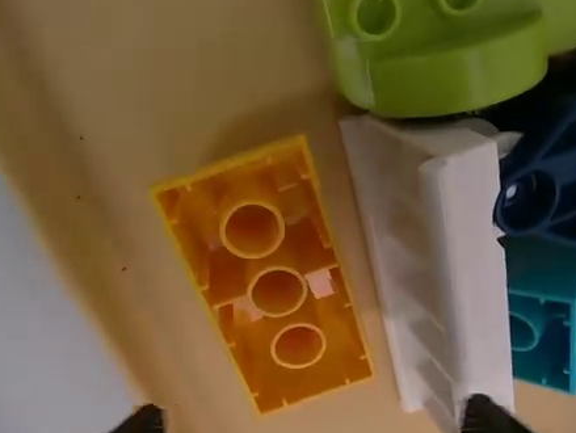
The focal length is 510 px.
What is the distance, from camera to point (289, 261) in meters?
0.115

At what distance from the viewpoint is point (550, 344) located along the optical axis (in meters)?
0.132

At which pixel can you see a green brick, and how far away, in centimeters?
(445,15), 9.6 centimeters

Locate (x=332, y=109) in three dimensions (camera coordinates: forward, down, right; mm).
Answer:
(127, -26, 11)

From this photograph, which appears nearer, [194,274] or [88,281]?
[194,274]

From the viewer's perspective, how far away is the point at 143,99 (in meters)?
0.120

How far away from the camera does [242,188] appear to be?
112 mm

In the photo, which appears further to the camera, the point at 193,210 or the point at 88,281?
the point at 88,281

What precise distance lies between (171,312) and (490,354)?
0.084 meters

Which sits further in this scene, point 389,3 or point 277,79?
point 277,79

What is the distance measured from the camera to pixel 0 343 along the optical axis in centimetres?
14.0

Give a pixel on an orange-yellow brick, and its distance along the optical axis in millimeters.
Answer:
(277, 294), 121 millimeters

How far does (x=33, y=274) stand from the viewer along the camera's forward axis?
0.439ft

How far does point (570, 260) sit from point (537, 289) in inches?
0.51

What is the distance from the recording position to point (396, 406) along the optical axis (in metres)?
0.169

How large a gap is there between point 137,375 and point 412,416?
0.307 ft

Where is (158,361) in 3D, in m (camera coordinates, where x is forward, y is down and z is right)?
(0.148, 0.042, -0.037)

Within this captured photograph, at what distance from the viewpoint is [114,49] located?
0.115 m
